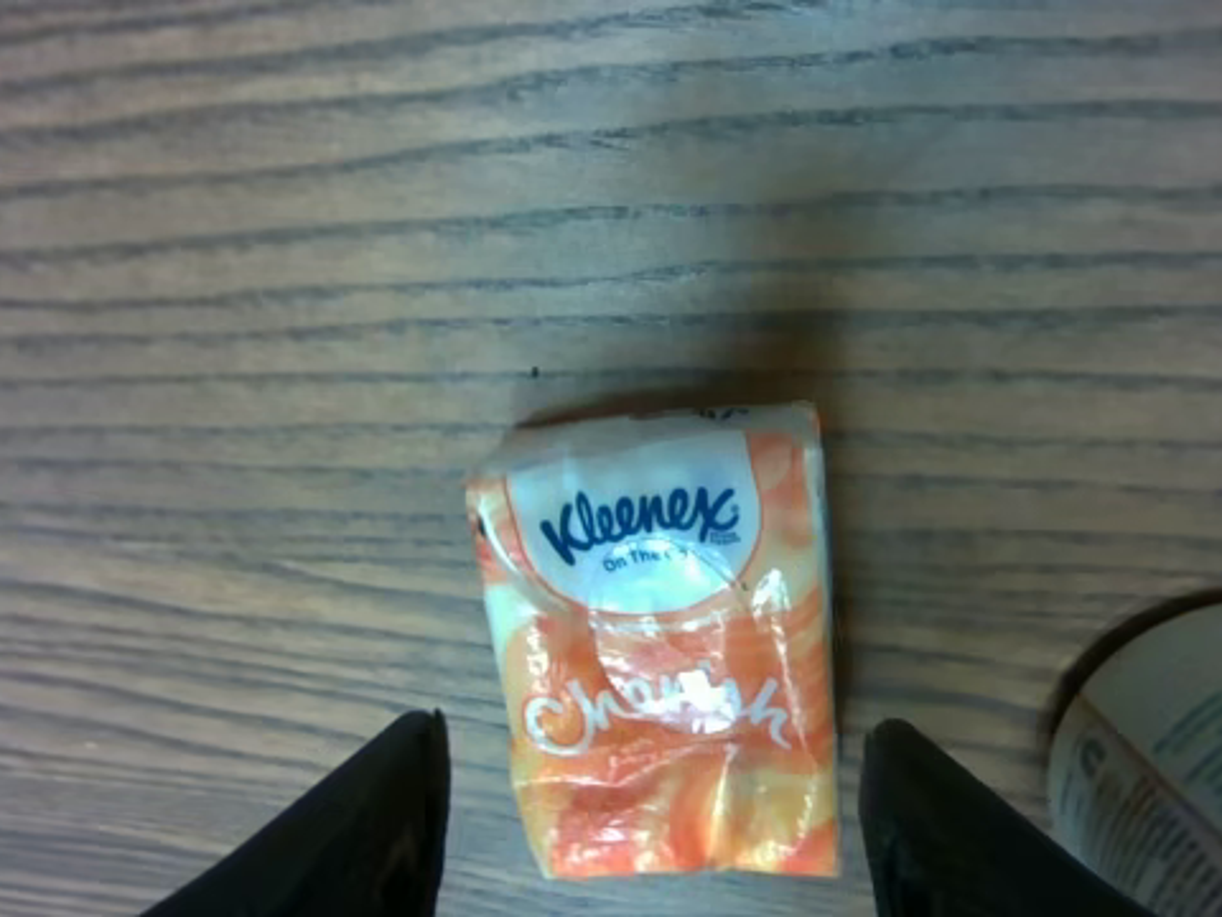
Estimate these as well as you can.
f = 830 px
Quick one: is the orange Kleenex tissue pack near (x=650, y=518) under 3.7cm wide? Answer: no
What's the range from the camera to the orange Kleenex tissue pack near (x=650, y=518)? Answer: ~0.115m
